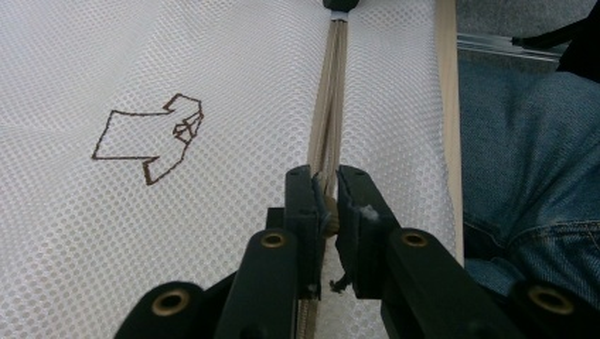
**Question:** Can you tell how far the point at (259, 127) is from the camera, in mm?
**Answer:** 182 millimetres.

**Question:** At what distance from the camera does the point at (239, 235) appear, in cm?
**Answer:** 14.8 centimetres.

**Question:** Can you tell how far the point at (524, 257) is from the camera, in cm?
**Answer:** 22.8 centimetres.

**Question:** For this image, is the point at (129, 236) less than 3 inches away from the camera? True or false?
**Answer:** False.

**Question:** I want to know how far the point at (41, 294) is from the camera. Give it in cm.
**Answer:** 14.1 centimetres.

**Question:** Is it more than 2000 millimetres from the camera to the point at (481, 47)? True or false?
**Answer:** False.

